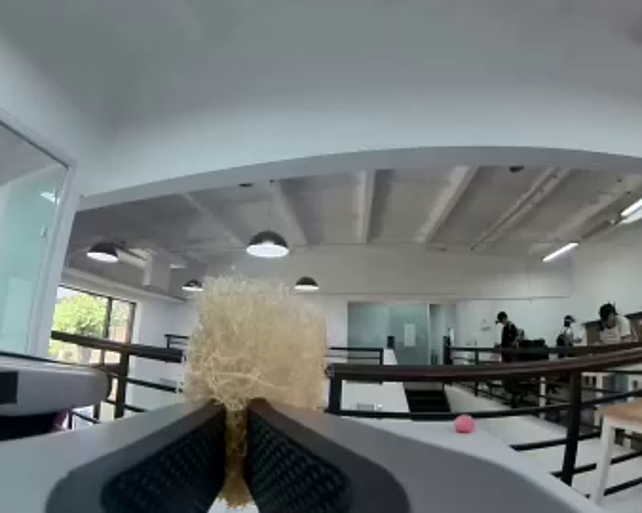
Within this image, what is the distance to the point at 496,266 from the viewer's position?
22.541ft

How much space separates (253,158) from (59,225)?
1631 millimetres

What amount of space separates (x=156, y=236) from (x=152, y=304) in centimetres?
184.4

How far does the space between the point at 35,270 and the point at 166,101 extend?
6.002 feet

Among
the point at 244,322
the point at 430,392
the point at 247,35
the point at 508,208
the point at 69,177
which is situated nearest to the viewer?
the point at 244,322

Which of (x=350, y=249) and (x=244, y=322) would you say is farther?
(x=350, y=249)

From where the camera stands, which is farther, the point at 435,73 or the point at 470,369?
the point at 435,73

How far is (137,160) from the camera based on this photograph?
1921mm

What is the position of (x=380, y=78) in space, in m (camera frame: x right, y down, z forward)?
(0.463, -1.221, 1.873)

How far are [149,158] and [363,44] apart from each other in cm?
190.5

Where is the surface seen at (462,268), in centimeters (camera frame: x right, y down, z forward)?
(344.6, 28.4, 697.8)

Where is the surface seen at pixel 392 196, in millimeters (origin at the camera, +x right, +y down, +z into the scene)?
(1350, -1109, 5456)

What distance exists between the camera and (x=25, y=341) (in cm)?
132.5

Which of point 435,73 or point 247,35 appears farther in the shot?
point 247,35

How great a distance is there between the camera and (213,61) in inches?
85.24

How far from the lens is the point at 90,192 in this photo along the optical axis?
1.885 metres

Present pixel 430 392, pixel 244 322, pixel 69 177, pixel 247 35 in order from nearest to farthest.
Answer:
pixel 244 322 → pixel 69 177 → pixel 247 35 → pixel 430 392

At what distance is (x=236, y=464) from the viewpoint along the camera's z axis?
9.9cm

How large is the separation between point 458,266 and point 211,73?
264.54 inches

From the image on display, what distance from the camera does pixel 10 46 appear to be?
3.524ft

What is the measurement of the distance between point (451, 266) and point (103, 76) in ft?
24.672

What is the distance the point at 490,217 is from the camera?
571.0 centimetres

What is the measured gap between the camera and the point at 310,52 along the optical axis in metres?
2.039
